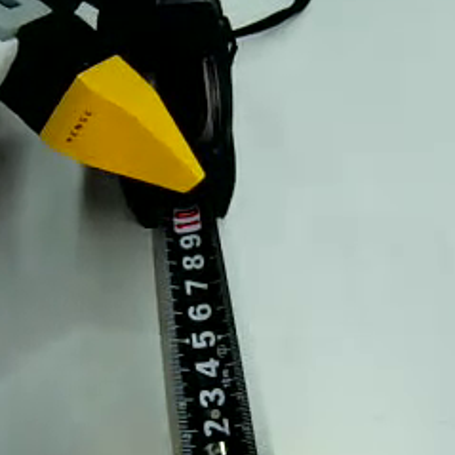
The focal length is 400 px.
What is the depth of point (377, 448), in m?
0.130
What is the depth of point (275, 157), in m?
0.185
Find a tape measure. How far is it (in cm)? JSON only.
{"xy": [217, 454], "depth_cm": 11.0}
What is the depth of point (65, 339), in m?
0.151
